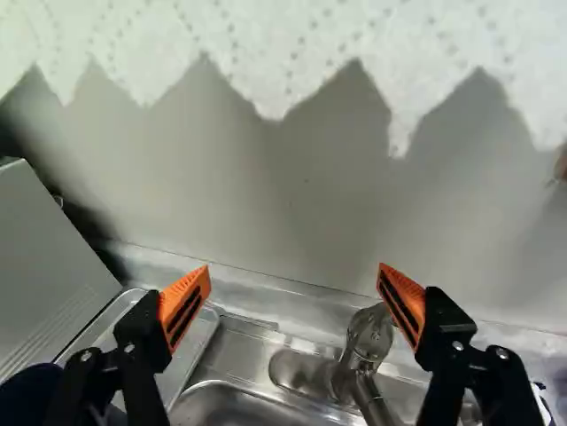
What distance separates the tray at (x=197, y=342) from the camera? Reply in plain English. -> From the lens, the tray at (x=197, y=342) is about 38.7 centimeters away.
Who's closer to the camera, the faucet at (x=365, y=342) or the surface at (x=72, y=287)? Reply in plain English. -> Comparing how far the faucet at (x=365, y=342) and the surface at (x=72, y=287) are from the camera, the nearer is the faucet at (x=365, y=342).
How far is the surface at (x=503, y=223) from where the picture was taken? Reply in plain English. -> The scene depth at the surface at (x=503, y=223) is 23.2 centimeters.
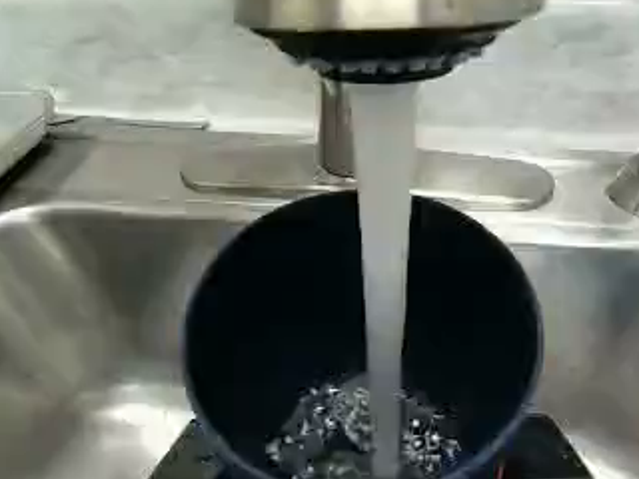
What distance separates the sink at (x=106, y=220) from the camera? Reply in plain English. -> From the lens, the sink at (x=106, y=220) is about 35.4 centimeters away.
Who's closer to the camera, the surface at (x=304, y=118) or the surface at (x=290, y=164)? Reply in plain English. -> Comparing how far the surface at (x=304, y=118) and the surface at (x=290, y=164) are from the camera, the nearer is the surface at (x=290, y=164).
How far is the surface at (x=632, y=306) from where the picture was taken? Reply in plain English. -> The scene depth at the surface at (x=632, y=306) is 28.9 centimeters.
